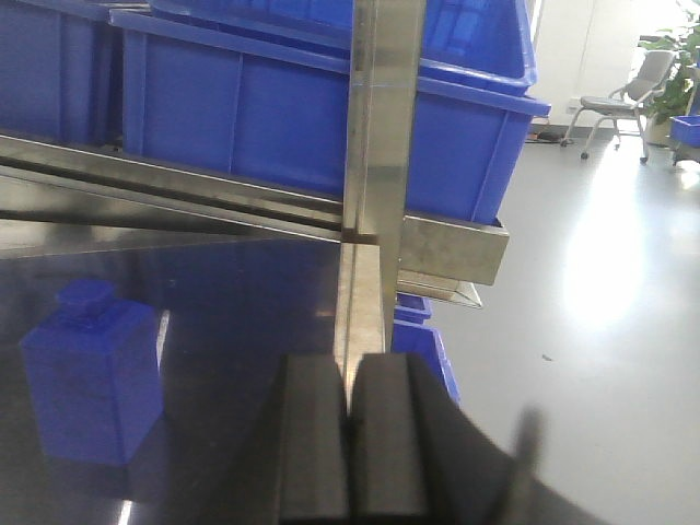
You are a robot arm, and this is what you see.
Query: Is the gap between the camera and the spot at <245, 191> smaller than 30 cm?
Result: nope
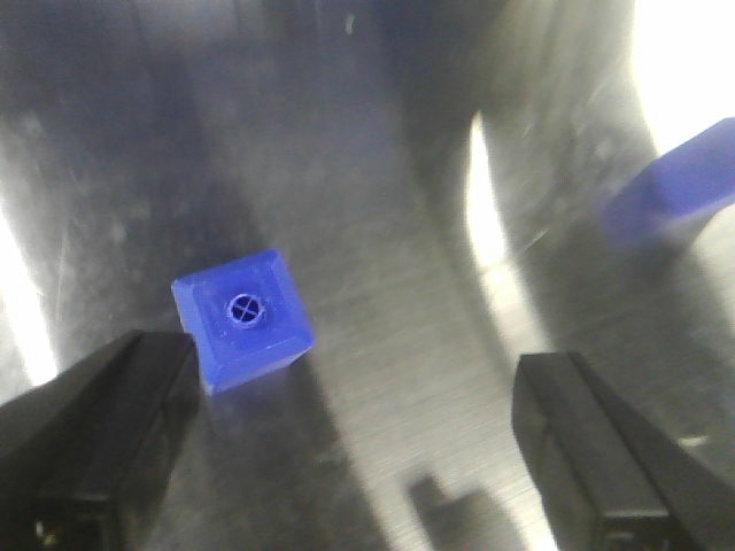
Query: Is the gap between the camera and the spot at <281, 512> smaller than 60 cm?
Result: yep
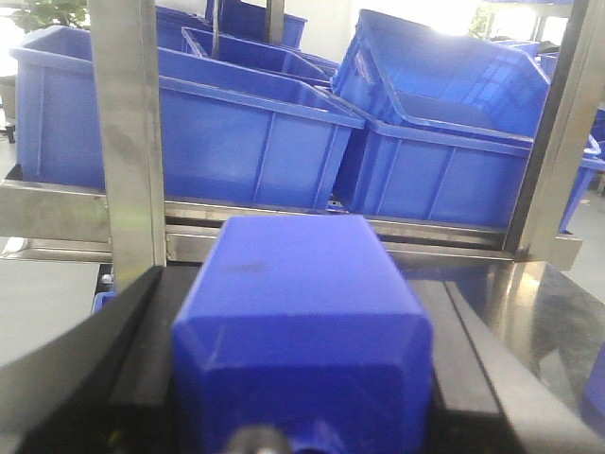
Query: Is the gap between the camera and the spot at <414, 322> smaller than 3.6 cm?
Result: nope
